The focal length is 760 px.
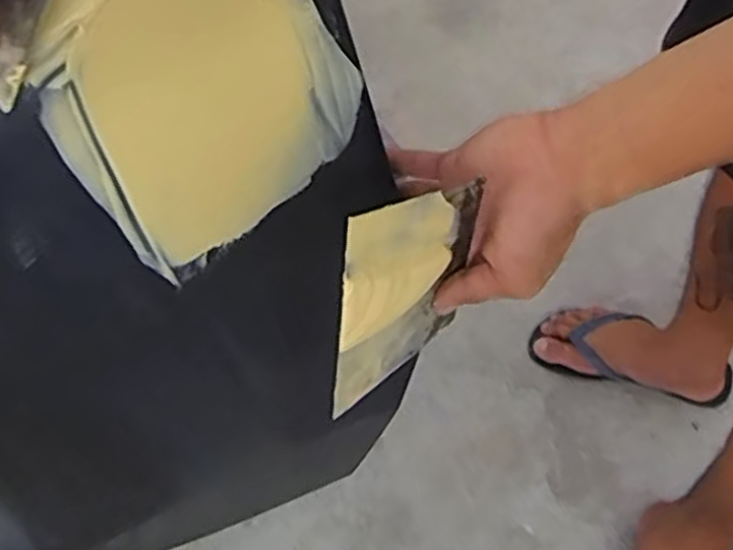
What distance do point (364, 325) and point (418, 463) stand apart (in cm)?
65.7

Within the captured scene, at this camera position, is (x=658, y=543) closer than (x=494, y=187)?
No

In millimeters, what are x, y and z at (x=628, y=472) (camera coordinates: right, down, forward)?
(347, 261, 986)

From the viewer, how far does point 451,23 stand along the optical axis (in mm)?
1360

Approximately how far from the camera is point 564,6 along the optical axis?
1.32 metres

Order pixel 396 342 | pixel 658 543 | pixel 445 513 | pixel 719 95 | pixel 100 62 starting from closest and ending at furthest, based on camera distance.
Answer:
pixel 100 62, pixel 719 95, pixel 396 342, pixel 658 543, pixel 445 513

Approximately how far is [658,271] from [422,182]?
75.0 centimetres

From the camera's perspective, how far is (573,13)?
51.85 inches

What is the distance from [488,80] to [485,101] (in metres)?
0.04

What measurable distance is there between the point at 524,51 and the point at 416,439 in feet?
2.30

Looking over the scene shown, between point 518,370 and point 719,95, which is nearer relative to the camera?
point 719,95

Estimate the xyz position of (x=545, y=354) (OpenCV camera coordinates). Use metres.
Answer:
(0.248, 0.110, 1.039)

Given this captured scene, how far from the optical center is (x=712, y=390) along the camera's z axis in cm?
99.4

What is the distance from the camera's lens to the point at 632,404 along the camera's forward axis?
1.03m

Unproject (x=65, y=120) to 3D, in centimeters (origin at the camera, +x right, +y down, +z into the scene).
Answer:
(-11.8, -6.1, 30.8)

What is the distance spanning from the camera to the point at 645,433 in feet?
3.32

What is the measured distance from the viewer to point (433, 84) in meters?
1.32

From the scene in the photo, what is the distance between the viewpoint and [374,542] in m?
0.97

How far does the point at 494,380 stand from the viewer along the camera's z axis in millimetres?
1049

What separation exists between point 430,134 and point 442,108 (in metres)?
0.06

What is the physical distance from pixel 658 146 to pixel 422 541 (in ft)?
2.43

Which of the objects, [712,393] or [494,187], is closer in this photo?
[494,187]

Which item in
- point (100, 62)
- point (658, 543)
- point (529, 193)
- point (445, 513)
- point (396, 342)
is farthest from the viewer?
point (445, 513)
